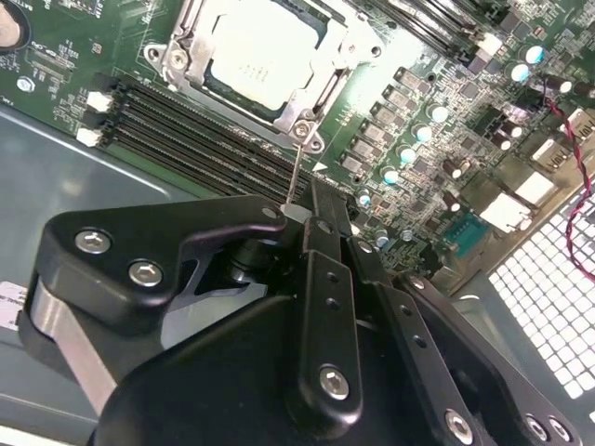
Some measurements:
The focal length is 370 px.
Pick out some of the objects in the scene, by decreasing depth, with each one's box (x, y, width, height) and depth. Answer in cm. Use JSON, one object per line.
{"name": "cylindrical capacitor", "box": [400, 230, 14, 13], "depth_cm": 23.9}
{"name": "cylindrical capacitor", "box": [375, 229, 14, 19], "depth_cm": 23.2}
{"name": "cylindrical capacitor", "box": [356, 189, 15, 18], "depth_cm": 21.7}
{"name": "cylindrical capacitor", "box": [443, 191, 18, 21], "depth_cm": 21.6}
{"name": "black memory slot", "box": [120, 117, 159, 76], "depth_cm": 21.4}
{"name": "cylindrical capacitor", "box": [442, 159, 20, 20], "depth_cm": 21.0}
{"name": "cylindrical capacitor", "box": [380, 164, 19, 21], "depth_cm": 20.9}
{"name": "cylindrical capacitor", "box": [397, 146, 19, 18], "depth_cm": 20.3}
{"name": "green motherboard", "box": [0, 0, 595, 274], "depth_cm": 19.8}
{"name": "cylindrical capacitor", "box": [412, 123, 21, 20], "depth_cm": 19.7}
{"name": "cylindrical capacitor", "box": [491, 133, 20, 18], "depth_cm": 19.6}
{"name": "cylindrical capacitor", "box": [500, 120, 23, 18], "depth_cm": 19.3}
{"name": "cylindrical capacitor", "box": [426, 103, 23, 21], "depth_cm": 19.2}
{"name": "black memory slot", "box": [129, 85, 182, 103], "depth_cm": 19.1}
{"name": "cylindrical capacitor", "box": [573, 82, 22, 17], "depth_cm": 18.6}
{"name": "cylindrical capacitor", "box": [544, 75, 30, 19], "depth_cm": 18.3}
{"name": "cylindrical capacitor", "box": [505, 63, 25, 20], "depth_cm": 18.1}
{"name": "cylindrical capacitor", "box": [519, 45, 27, 20], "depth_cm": 17.7}

